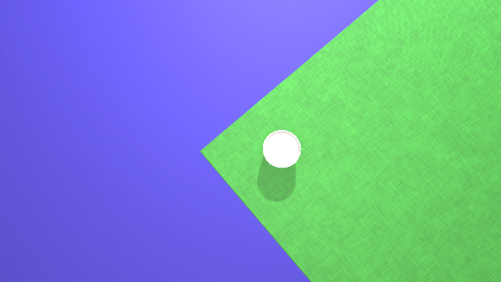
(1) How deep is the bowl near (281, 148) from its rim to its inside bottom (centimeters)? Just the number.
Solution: 4.4
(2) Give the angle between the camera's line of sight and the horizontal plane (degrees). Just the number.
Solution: 81
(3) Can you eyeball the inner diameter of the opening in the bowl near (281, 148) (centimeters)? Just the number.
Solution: 9.9
